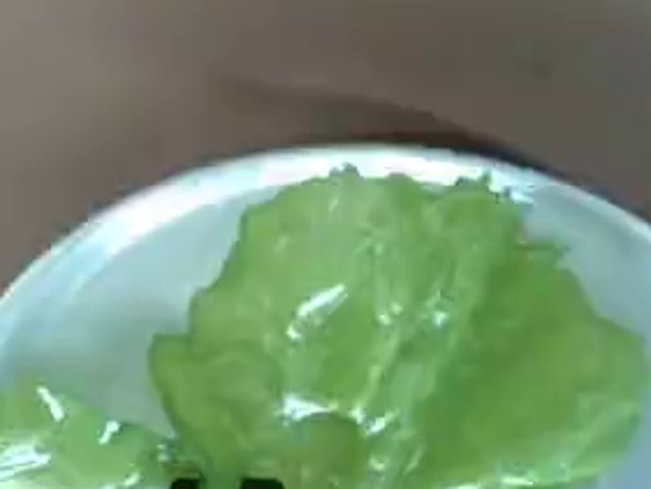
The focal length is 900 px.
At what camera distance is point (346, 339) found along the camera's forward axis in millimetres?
157

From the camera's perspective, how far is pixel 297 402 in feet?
0.509

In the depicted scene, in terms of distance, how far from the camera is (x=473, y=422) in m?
0.160

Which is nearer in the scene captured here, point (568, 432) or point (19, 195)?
point (568, 432)

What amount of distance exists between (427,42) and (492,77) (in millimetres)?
14

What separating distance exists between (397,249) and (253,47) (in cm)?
4.7

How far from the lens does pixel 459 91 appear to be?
0.170 meters

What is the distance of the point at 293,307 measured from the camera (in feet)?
0.514

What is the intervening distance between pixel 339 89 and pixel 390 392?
5.7 centimetres

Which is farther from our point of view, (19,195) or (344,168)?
(19,195)

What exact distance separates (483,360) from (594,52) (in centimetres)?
6.0

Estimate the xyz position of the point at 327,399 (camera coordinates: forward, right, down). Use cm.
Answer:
(15.6, 0.0, 2.7)

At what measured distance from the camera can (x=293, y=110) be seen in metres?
0.172

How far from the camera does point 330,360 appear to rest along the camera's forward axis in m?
0.156

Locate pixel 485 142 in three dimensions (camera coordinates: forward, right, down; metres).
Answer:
(0.175, 0.031, -0.020)

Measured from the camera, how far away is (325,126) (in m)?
0.174

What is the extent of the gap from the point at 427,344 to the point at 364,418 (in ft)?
0.056

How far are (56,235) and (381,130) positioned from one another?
2.76 inches

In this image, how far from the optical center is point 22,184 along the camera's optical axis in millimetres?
180

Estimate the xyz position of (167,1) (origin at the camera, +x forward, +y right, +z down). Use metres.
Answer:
(0.164, -0.029, -0.045)
